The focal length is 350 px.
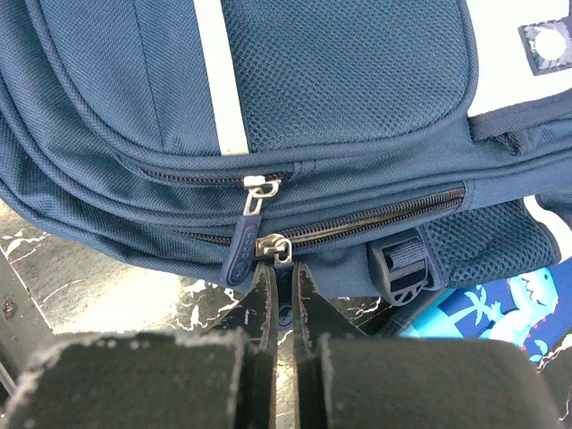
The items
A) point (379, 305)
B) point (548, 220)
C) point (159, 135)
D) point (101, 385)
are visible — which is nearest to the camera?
point (101, 385)

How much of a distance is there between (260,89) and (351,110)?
34mm

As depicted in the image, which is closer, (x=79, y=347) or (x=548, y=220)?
(x=79, y=347)

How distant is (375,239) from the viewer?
0.16 meters

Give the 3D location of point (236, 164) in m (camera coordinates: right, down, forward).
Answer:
(-0.018, -0.018, 0.119)

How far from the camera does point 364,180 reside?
13.6 centimetres

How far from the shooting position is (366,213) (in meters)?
0.14

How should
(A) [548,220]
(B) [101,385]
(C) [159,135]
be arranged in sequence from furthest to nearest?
(A) [548,220] > (C) [159,135] > (B) [101,385]

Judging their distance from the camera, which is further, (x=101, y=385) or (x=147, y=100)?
(x=147, y=100)

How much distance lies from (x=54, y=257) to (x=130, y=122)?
0.14m

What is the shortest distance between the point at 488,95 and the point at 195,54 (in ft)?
0.41

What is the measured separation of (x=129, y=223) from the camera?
0.14m

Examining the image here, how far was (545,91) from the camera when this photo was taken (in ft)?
0.53

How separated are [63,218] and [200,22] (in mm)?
90

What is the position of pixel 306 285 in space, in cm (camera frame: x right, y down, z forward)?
(0.5, 2.1, 11.0)

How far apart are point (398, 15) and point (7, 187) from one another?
0.17 m

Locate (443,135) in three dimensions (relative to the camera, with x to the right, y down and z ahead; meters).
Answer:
(0.063, -0.034, 0.142)

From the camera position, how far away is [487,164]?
0.508 ft

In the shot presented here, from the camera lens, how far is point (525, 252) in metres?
0.18

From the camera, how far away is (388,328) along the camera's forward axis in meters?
0.25

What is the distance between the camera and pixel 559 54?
0.538 feet

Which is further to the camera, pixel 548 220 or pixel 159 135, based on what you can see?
pixel 548 220
